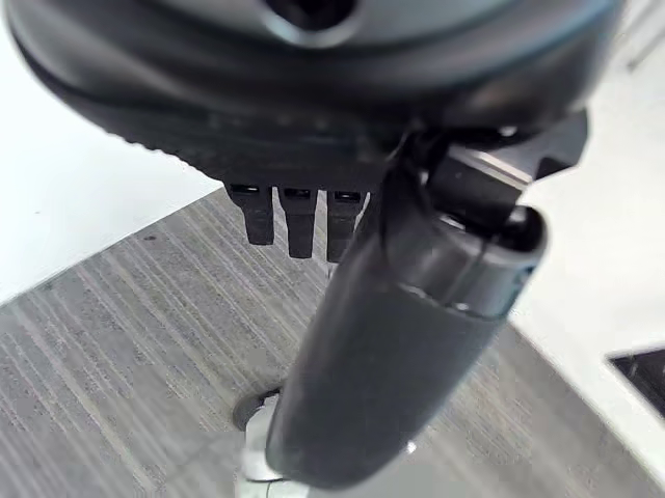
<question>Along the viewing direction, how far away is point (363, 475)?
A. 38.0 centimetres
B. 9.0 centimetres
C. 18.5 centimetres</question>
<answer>B. 9.0 centimetres</answer>
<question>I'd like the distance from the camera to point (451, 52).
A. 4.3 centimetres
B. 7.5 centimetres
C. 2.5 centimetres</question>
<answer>A. 4.3 centimetres</answer>
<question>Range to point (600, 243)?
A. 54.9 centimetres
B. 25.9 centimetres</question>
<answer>A. 54.9 centimetres</answer>
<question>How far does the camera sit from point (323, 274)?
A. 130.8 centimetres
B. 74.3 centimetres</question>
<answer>B. 74.3 centimetres</answer>
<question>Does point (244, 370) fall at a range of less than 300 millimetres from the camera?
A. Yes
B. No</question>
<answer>B. No</answer>
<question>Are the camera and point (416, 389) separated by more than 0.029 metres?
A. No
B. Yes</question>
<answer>B. Yes</answer>
